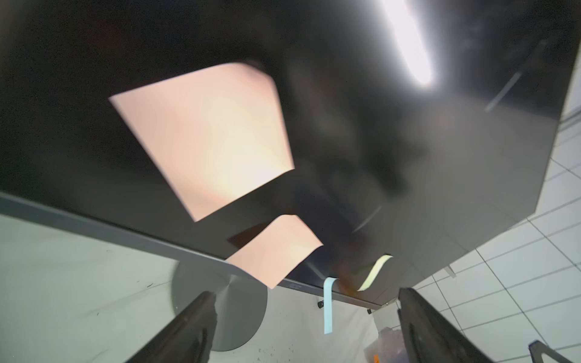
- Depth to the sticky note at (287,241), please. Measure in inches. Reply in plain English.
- The sticky note at (287,241) sits about 8.4 inches away.
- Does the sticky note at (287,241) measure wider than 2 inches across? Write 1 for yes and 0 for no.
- 1
